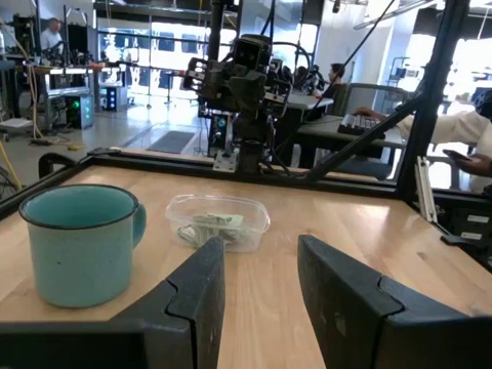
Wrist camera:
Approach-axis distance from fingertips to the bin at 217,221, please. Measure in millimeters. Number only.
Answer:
320
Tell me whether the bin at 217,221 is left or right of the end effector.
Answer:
left
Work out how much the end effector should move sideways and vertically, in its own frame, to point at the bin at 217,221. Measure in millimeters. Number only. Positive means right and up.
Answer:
-26, -146
